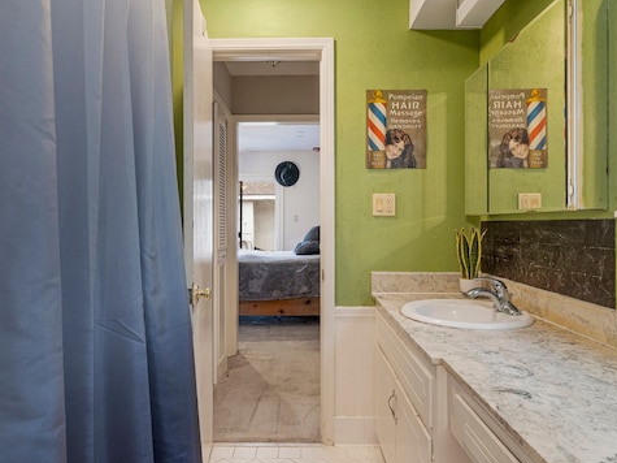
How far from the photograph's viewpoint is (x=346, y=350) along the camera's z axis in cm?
216

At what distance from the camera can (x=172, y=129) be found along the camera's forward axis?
3.40 ft

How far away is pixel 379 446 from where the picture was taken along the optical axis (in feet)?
6.84

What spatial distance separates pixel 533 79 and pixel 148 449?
174cm

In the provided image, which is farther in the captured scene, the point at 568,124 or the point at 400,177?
the point at 400,177

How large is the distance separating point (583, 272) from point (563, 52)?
0.75 meters

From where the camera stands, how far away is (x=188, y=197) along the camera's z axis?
4.58 feet

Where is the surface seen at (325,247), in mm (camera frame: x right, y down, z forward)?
(89, 86, 2125)

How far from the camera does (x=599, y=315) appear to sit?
128 cm

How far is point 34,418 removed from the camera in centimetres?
53

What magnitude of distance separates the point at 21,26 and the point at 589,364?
141 centimetres

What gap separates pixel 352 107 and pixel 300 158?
561 cm

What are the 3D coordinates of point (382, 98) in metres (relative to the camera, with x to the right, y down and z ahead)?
(0.40, -0.71, 2.11)

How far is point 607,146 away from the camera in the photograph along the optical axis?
125 cm

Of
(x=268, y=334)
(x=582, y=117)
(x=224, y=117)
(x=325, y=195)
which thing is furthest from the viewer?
(x=268, y=334)

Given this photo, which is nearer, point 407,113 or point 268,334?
point 407,113

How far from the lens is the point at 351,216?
7.00 feet

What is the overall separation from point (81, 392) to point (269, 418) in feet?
6.54

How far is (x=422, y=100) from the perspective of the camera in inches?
83.4

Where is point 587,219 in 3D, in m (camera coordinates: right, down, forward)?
(0.94, -0.04, 1.34)

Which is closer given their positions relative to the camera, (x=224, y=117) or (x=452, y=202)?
(x=452, y=202)

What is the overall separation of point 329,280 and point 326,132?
79 cm

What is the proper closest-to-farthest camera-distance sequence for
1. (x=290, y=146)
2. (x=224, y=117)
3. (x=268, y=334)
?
(x=224, y=117) → (x=268, y=334) → (x=290, y=146)
